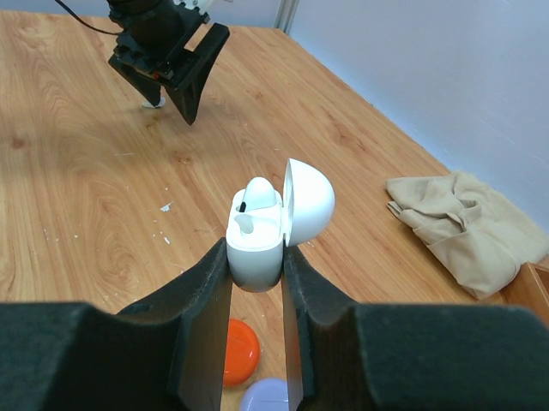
Pixel (238,61) lies at roughly 643 millimeters from the camera.
In this image, the depth of pixel (376,204) is roughly 453 millimeters.
Pixel (369,227) and pixel (19,129) sit about 420 millimeters from each other.
The distance between the lens and pixel (535,257) is 436 millimeters.
The real-world distance between pixel (238,61) and pixel (535,257) is approximately 577 millimeters.
From the viewpoint of this photo, pixel (276,54) is 720 millimeters away.
Of pixel (369,227) and pixel (22,324), the camera is closer to pixel (22,324).
Pixel (376,204) and pixel (22,324) sit about 453 millimeters from each other.
